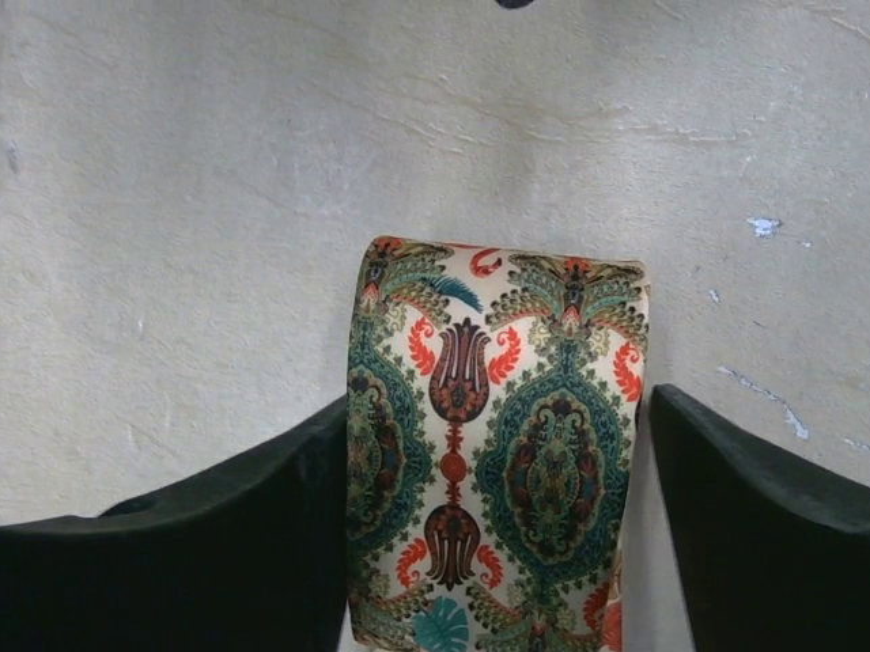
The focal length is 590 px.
Input: Estimate the distance between the fingertips and the long tan-orange paisley fabric necktie seen at (x=499, y=332).
Output: Straight-line range from the fingertips to the long tan-orange paisley fabric necktie seen at (x=499, y=332): 0.041 m.
